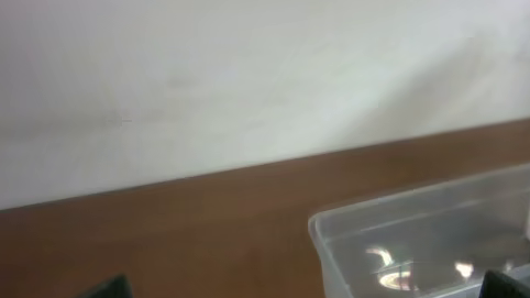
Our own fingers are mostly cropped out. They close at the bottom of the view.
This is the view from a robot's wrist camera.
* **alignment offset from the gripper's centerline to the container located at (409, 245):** 4.6 in to the right and 7.6 in down.
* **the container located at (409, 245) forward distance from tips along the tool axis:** 10.3 in.
